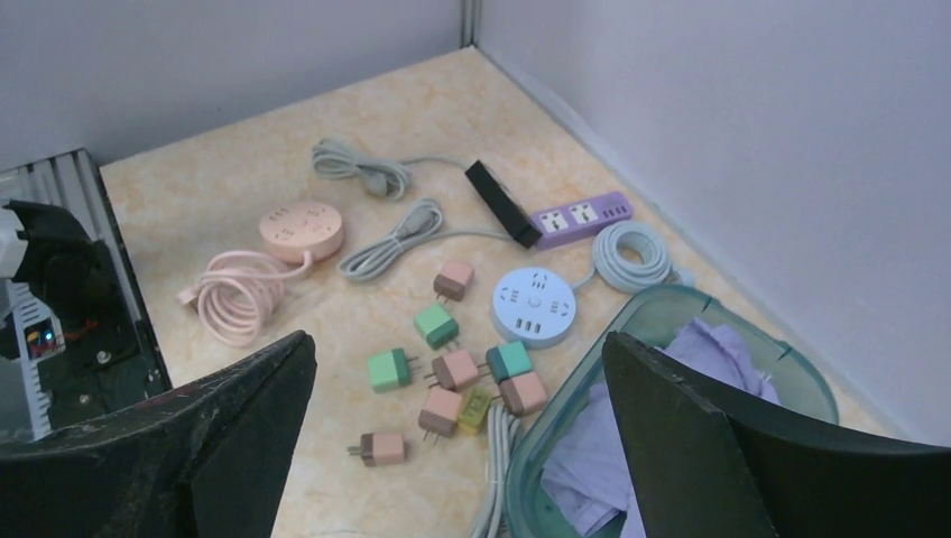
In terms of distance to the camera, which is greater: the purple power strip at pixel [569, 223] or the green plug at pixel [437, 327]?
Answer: purple power strip
